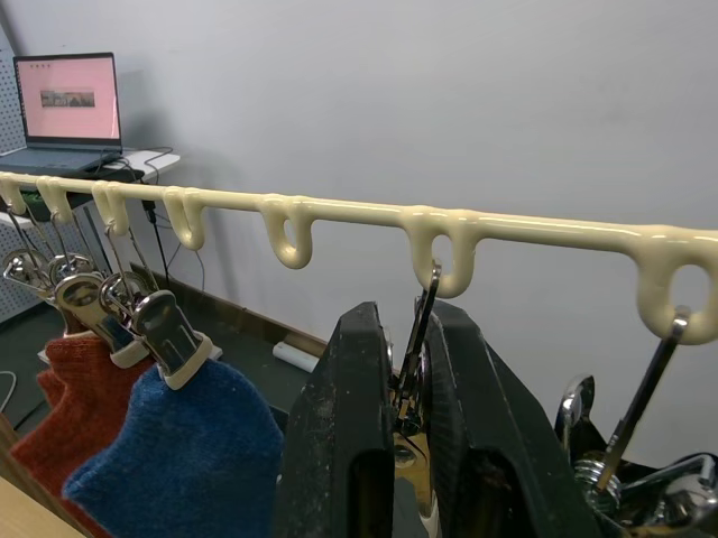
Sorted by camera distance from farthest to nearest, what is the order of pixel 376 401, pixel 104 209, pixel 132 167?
pixel 132 167 > pixel 104 209 > pixel 376 401

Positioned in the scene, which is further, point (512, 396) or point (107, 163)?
point (107, 163)

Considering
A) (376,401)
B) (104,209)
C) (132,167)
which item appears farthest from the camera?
(132,167)

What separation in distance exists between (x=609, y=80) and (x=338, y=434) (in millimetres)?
715

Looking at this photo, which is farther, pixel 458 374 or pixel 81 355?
pixel 81 355

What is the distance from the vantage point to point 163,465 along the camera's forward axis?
148mm

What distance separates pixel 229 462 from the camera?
0.503 feet

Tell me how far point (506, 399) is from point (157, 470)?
0.428 ft

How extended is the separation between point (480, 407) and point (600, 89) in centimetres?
70.1

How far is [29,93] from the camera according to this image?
1.092 metres

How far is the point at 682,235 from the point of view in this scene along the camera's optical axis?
74mm

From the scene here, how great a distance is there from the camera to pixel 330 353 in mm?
79

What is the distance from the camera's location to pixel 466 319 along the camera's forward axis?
0.280 ft

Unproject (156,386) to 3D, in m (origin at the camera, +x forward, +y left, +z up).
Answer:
(0.145, 0.067, -0.039)

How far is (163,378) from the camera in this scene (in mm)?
143

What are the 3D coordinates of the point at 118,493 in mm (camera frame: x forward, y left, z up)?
(146, 81, -76)

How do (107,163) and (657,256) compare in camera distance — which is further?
(107,163)

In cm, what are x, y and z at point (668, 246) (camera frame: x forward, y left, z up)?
(7.4, -5.2, 0.4)

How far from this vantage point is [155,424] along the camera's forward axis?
0.145 metres

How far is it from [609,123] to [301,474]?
2.382 feet

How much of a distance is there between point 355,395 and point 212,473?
111 millimetres

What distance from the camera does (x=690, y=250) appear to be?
73mm

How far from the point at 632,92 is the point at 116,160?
1.022 meters
